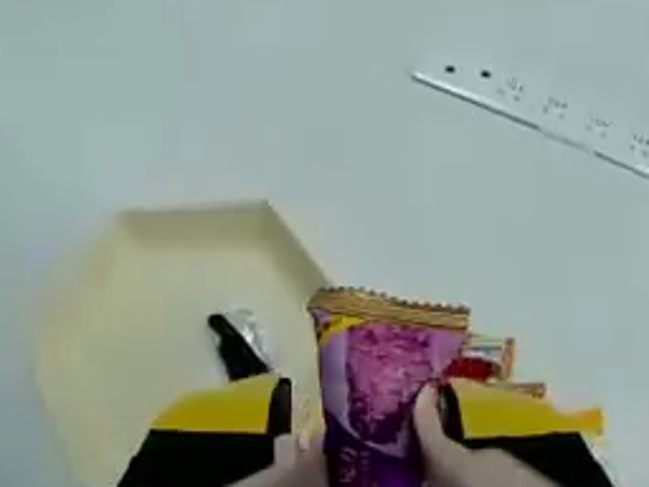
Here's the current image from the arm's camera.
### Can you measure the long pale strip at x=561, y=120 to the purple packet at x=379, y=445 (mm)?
Around 383 mm.

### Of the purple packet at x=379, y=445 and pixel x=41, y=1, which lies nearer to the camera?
The purple packet at x=379, y=445.

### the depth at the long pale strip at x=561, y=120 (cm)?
Around 41.7 cm.

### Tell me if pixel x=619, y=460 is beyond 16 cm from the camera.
Yes.

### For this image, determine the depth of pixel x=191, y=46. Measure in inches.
Around 20.0 in.

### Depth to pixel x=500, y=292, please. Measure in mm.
Around 342 mm.

